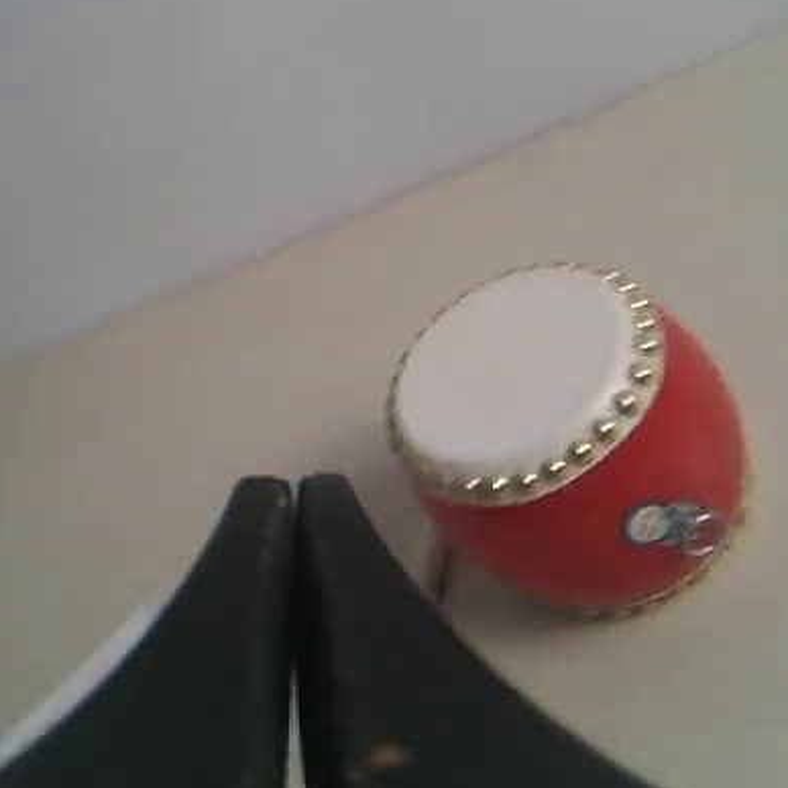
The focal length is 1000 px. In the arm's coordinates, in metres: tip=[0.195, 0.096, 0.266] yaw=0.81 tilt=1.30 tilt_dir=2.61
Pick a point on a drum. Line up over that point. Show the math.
Drum: at (573, 438)
Going straight down, the gripper lands: below the picture
Offset right in the picture: about -0.028 m
Offset up in the picture: about 0.168 m
Picture right, in the arm's axes = (cos(yaw), sin(yaw)) = (cos(0.81), sin(0.81)) = (0.689, 0.724)
Picture up, in the arm's axes = (-sin(yaw), cos(yaw)) = (-0.724, 0.689)
Move = offset right * picture right + offset up * picture up = -0.028 * (0.689, 0.724) + 0.168 * (-0.724, 0.689) = (-0.141, 0.095) m
Target = tip + move = (0.195, 0.096) + (-0.141, 0.095) = (0.054, 0.191) m
Length of the move = sqrt((-0.141)^2 + 0.095^2) = 0.170 m
Already lined up (within 0.02 m)? 0.170 >= 0.02, so no
